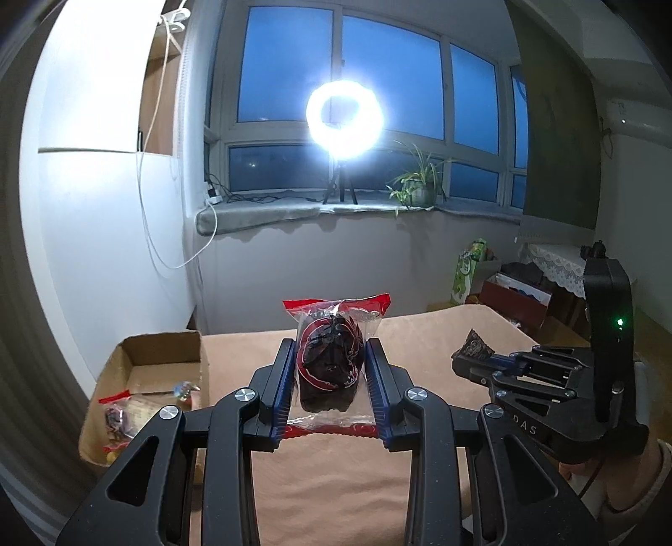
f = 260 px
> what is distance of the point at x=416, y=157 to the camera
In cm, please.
164.8
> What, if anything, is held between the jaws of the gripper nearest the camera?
It is holding a clear packet with red ends and something dark inside.
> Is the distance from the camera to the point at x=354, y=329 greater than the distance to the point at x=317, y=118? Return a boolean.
false
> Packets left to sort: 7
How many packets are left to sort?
7 packets
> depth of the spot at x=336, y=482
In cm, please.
22.6
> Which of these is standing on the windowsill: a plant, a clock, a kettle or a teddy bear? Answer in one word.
Plant
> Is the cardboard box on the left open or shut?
The cardboard box on the left is open.
